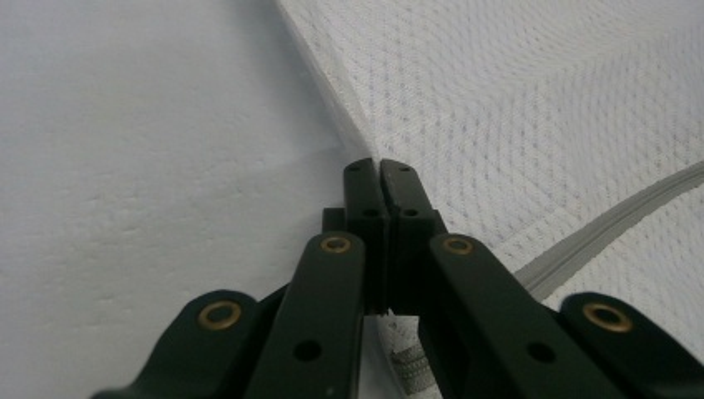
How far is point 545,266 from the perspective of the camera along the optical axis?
5.08 inches

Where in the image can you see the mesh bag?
(513, 107)

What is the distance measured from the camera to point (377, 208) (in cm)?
8.3

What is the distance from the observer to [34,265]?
0.292 ft

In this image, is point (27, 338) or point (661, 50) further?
point (661, 50)

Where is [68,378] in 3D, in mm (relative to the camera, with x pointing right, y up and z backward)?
(-68, -43, -85)

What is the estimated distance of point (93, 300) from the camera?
9.1 centimetres

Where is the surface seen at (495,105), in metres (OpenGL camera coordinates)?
(0.062, 0.041, -0.156)

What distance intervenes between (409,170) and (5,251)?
0.10 m

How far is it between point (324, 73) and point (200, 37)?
0.04 meters

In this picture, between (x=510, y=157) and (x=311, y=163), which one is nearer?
(x=311, y=163)

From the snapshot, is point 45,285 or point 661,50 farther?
point 661,50

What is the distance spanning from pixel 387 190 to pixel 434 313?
0.03m

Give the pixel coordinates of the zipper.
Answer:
(613,220)

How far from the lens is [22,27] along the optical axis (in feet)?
0.34

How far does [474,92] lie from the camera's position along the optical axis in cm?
15.4

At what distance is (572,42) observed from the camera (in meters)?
0.19

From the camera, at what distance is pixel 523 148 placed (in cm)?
15.4
